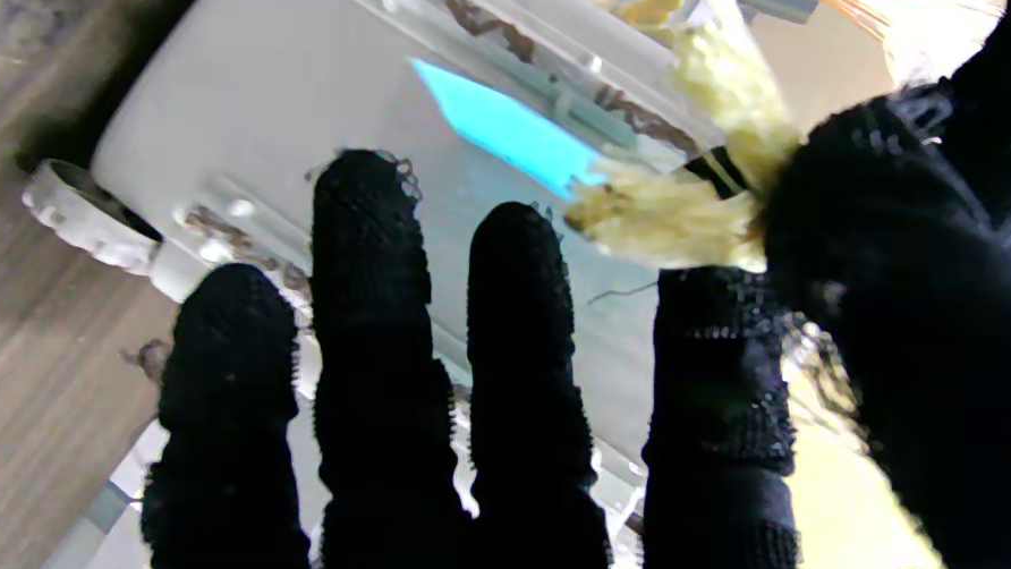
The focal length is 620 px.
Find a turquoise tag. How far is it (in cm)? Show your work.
Position in the image: (503, 129)
Endpoints: (488, 152), (518, 102)
Apparent size = √((518 - 488)² + (152 - 102)²) = 58 px
Real size ≈ 2.1 cm
Depth = focal length · real size / apparent size = 620 · 2.1 / 58 = 22.4 cm
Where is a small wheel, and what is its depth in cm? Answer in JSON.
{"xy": [81, 217], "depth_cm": 22.7}
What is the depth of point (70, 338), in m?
0.33
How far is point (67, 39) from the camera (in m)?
0.22
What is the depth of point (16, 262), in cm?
26.6
